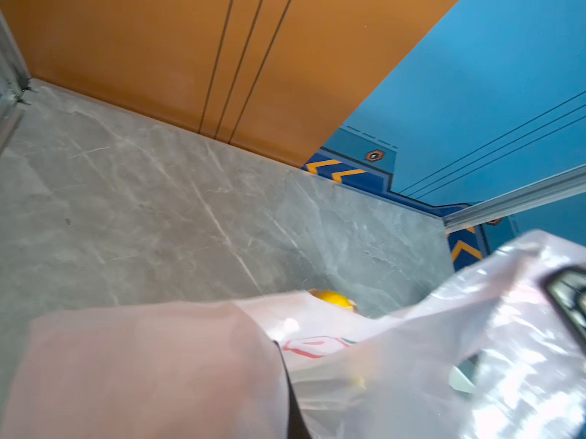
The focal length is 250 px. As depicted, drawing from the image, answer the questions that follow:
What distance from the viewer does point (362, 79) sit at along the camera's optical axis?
1.472 feet

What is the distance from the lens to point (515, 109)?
1.707 ft

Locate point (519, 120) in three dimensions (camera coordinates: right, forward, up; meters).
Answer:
(0.448, 0.543, 0.186)

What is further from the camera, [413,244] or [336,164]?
[413,244]

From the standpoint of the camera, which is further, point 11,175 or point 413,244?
point 413,244

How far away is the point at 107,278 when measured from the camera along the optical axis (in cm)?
36.9

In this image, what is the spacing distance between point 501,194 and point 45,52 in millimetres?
1134

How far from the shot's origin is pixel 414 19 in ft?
1.205

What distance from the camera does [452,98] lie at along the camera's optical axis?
494 mm

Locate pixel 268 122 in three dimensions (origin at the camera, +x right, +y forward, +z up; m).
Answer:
(-0.057, 0.531, 0.200)

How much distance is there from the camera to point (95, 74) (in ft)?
1.368

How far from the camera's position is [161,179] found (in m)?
0.461

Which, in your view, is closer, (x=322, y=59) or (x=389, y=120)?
(x=322, y=59)

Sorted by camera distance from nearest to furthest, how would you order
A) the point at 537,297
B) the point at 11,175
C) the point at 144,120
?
the point at 537,297
the point at 11,175
the point at 144,120

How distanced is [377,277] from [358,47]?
0.485 m

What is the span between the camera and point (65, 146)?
1.292ft

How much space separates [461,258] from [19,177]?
3.756 ft

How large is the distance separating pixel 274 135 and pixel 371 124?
21.2 centimetres

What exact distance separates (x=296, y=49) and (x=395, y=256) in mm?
551

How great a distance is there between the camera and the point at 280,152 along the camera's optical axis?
619mm

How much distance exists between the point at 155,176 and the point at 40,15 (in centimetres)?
27.3

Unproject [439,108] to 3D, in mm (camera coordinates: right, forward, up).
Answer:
(284, 514, 205)

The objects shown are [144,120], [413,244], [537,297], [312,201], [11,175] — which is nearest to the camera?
[537,297]
